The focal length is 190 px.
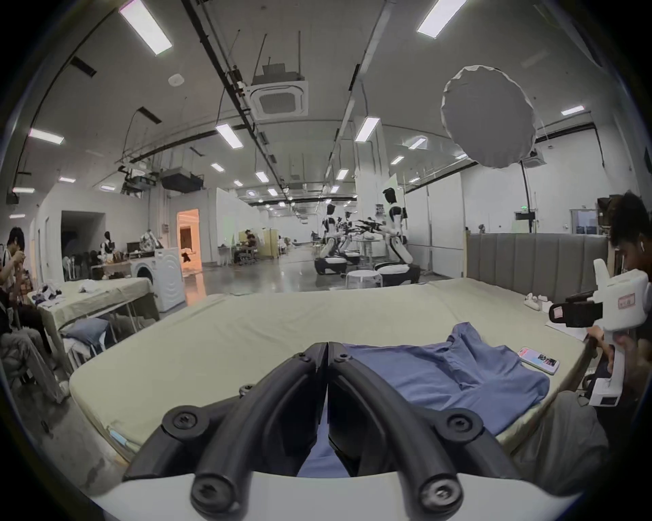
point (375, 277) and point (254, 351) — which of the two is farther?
point (375, 277)

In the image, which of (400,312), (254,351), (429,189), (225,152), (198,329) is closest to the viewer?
(254,351)

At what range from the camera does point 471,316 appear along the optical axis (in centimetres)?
63.7

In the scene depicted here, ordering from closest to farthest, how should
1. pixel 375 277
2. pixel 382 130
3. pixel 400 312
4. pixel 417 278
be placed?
pixel 400 312
pixel 375 277
pixel 417 278
pixel 382 130

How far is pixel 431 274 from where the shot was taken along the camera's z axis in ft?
11.57

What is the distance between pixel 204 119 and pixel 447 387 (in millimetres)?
7627

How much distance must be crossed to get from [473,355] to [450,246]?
121.17 inches

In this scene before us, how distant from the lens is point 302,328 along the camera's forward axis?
2.321ft

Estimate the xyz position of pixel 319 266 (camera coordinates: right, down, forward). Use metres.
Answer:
(-0.157, 0.121, 4.231)

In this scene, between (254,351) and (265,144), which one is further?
(265,144)

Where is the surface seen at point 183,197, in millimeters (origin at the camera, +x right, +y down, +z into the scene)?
(-5808, -2619, 6213)

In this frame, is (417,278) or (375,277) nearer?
(375,277)

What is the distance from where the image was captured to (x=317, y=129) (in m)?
6.35

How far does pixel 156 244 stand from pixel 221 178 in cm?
741.8

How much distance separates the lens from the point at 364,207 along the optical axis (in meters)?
6.40

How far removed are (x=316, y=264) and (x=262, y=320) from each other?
3.49 meters

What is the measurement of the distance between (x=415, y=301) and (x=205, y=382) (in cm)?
96.9

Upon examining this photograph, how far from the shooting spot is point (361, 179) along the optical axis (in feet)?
20.68

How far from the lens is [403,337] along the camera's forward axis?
0.58m

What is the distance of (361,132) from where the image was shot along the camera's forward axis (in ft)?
13.58

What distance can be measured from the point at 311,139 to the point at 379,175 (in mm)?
3257

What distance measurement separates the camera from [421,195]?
11.940 ft

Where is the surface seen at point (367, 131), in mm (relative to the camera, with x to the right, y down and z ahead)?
(1030, -3237, 4037)
